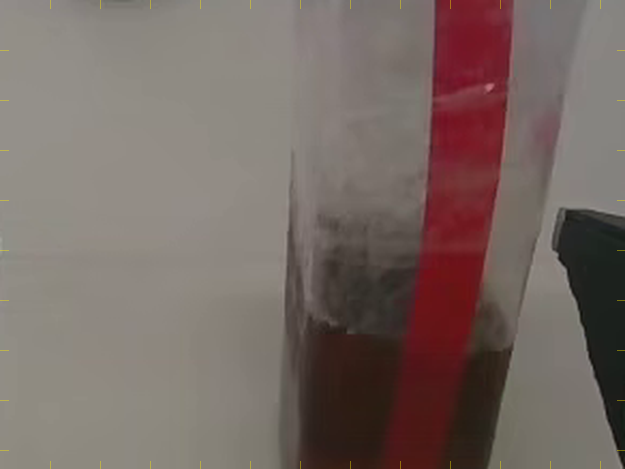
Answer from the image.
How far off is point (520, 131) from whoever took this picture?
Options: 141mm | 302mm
141mm
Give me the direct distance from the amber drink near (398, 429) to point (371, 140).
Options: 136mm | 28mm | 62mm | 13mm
62mm
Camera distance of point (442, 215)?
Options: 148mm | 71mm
148mm
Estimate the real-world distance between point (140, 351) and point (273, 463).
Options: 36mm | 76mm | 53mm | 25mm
53mm
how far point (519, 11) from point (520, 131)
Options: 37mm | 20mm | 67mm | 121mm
20mm
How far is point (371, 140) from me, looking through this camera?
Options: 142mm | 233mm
142mm
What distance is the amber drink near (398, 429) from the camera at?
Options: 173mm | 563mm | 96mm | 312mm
173mm
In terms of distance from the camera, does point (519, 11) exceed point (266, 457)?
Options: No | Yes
No
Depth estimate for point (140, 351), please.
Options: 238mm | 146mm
238mm
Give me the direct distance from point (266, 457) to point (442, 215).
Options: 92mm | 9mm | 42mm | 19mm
92mm
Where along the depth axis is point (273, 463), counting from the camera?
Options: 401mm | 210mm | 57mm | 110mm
210mm
